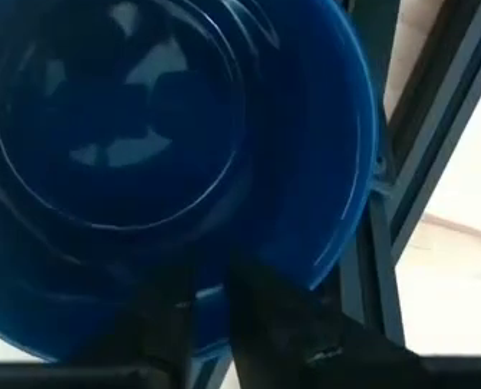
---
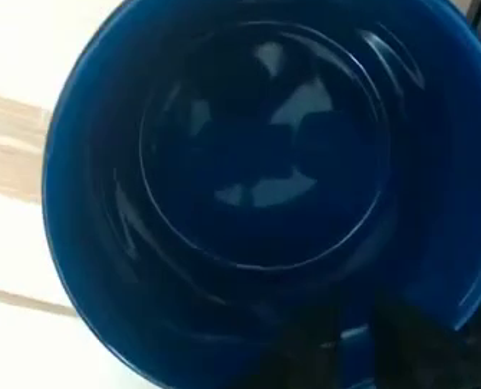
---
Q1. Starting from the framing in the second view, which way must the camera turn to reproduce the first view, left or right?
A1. Right.

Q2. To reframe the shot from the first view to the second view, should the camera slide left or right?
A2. Left.

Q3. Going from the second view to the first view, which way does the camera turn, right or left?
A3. Right.

